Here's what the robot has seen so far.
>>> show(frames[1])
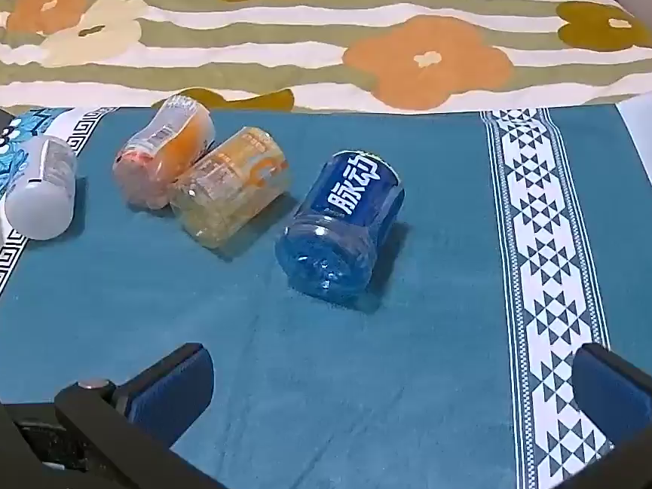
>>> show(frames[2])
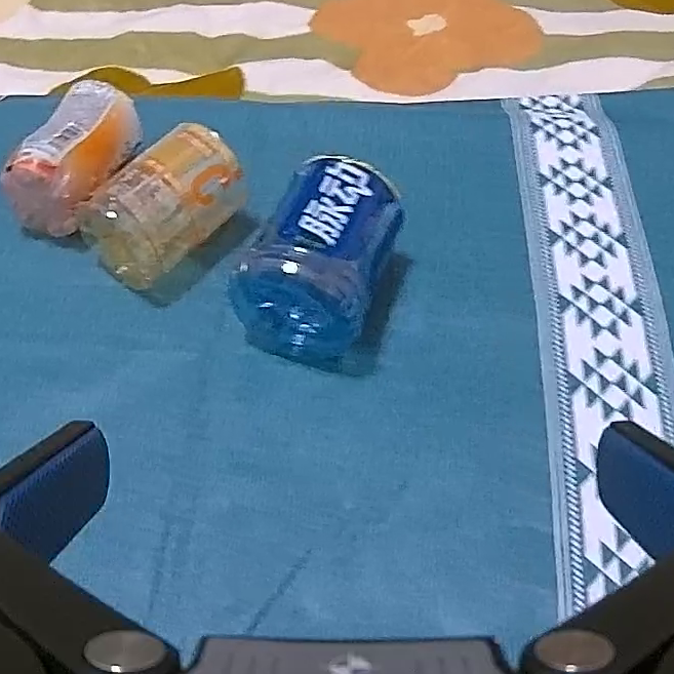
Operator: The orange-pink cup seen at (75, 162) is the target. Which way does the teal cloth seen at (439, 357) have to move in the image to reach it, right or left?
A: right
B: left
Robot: B
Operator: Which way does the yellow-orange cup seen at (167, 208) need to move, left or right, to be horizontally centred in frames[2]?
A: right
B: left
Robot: A
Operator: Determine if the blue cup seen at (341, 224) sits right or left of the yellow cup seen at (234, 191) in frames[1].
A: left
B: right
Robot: B
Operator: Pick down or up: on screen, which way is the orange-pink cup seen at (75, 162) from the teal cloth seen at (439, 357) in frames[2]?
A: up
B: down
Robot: A
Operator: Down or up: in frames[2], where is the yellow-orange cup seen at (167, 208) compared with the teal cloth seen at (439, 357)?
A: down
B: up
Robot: B
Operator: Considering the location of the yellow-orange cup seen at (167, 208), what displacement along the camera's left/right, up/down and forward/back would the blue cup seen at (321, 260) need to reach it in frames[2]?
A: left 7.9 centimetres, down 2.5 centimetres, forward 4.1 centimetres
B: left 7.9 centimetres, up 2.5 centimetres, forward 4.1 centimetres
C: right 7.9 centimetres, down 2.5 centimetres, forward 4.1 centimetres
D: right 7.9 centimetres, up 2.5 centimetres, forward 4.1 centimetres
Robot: B
